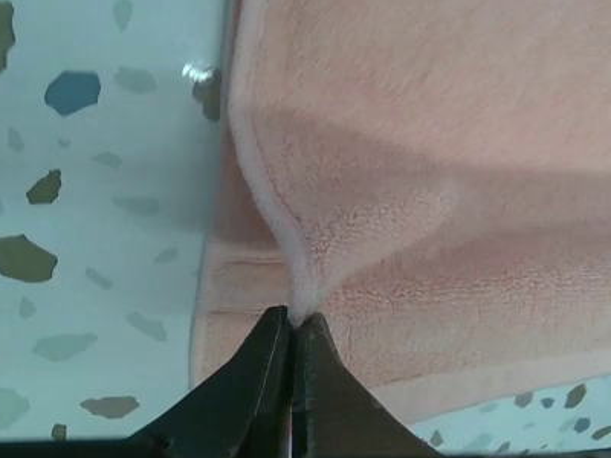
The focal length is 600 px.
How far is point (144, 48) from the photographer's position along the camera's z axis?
0.170 meters

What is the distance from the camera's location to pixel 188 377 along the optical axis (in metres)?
0.237

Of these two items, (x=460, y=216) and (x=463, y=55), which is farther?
(x=460, y=216)

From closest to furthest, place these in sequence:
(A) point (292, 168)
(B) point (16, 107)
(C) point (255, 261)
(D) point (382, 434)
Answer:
(D) point (382, 434) → (B) point (16, 107) → (A) point (292, 168) → (C) point (255, 261)

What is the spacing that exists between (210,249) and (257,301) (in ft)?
0.099

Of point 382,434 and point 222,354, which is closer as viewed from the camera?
point 382,434

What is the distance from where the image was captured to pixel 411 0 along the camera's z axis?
0.185 metres

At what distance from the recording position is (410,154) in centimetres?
20.9

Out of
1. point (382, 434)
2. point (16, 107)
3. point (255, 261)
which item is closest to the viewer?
point (382, 434)

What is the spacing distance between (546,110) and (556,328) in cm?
8.7

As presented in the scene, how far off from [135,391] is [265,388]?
0.155m

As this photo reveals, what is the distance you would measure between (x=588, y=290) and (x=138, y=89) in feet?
0.615

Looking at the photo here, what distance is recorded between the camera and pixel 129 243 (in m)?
0.200

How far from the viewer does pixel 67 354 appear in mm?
214

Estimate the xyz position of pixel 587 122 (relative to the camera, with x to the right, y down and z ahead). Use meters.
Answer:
(0.111, -0.042, 0.229)

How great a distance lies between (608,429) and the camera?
0.372 meters

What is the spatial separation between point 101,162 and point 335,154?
0.074m

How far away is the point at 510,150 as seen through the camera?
224 millimetres

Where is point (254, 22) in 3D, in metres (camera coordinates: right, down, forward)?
(-0.015, -0.060, 0.173)

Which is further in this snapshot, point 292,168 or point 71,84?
point 292,168

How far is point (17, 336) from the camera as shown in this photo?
204 mm

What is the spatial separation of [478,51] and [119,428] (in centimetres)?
19.7

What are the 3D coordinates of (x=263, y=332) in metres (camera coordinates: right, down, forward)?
(-0.009, 0.021, 0.123)
